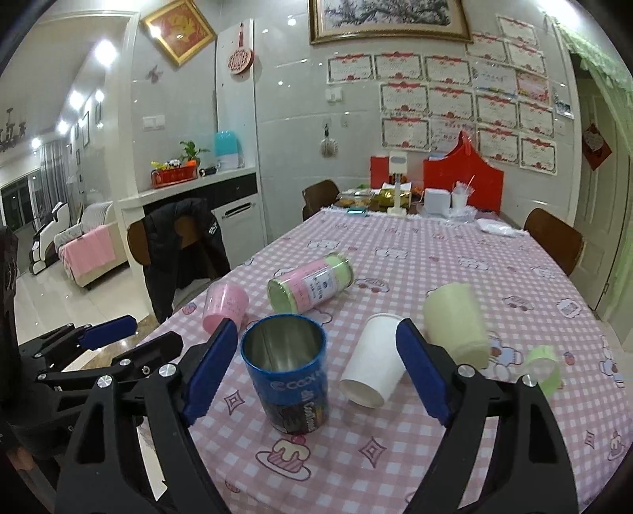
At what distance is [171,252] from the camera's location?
2.927 feet

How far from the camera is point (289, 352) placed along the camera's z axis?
0.207m

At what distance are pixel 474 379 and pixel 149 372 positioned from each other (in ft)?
0.510

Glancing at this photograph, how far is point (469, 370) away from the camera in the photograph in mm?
71

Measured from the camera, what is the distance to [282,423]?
18.1cm

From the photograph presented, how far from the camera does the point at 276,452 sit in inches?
6.98

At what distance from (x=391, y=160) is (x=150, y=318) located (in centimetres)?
176.7

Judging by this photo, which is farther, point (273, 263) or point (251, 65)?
point (251, 65)

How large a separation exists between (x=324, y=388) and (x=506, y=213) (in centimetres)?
143.2

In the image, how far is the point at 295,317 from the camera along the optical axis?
7.89 inches

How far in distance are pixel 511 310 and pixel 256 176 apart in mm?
1608

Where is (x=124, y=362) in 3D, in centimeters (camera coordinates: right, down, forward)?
(-10.0, 5.5, 9.0)

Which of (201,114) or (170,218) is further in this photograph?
(201,114)

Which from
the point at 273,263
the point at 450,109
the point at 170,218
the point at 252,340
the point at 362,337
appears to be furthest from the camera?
the point at 450,109

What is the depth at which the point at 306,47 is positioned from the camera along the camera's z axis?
1.090 metres

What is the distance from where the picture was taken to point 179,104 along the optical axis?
3.821 ft

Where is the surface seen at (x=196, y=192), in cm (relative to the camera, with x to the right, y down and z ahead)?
(-62.8, -34.7, 115.6)

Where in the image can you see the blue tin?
(287, 366)
